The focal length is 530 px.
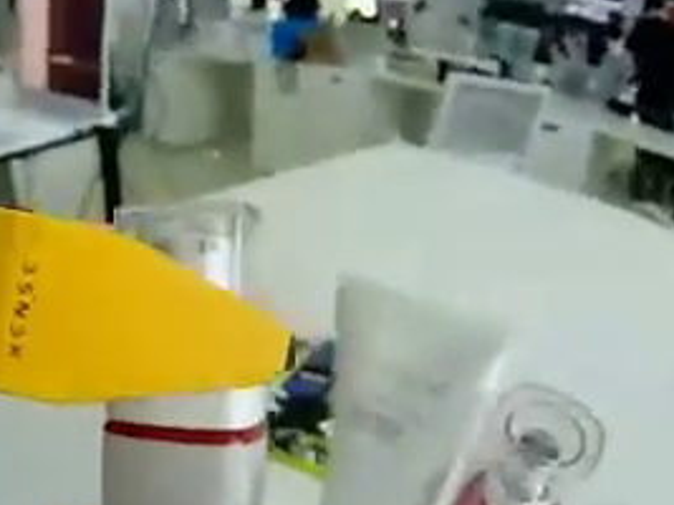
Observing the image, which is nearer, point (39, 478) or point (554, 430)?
point (554, 430)

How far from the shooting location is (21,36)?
29.85 inches

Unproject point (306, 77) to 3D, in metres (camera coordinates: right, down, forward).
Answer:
(-0.130, -0.943, 2.788)

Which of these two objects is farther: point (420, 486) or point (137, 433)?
point (420, 486)

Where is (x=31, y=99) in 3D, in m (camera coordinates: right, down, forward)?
(-0.502, -0.271, 0.772)

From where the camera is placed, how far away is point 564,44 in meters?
4.44

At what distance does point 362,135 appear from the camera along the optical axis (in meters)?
2.72

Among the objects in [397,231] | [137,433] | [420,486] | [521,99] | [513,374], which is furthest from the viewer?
[521,99]

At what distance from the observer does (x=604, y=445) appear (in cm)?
37.8

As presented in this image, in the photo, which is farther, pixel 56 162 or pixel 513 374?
pixel 56 162

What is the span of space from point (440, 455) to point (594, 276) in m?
0.59

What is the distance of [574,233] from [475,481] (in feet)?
2.41

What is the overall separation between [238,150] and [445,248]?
3.17 m

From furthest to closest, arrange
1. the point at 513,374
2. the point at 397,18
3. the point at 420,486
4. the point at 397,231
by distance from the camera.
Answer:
the point at 397,18
the point at 397,231
the point at 513,374
the point at 420,486

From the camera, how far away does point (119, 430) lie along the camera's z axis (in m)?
0.08

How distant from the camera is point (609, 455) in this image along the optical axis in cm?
36.6

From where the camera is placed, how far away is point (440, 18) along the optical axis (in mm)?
4831

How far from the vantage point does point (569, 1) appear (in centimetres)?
424.3

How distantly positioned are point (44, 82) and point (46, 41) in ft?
0.23

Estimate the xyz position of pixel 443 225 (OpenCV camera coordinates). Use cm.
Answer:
(15.5, -3.8, 76.7)

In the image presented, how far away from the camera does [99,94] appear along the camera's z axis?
65.1 cm

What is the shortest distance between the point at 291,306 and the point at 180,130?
136.09 inches

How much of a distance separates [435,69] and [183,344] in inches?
112.25
